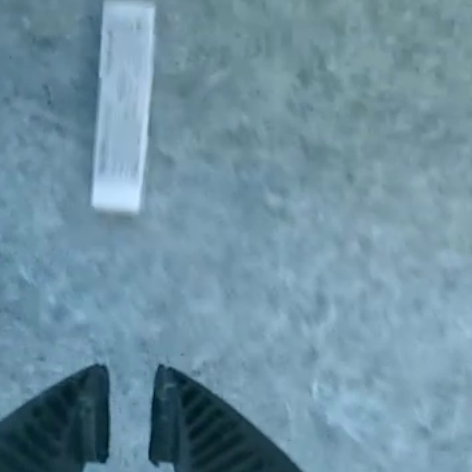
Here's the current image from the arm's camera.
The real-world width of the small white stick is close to 1.7 centimeters.
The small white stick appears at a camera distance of 19.9 centimeters.
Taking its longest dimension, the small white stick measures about 6.7 centimeters.
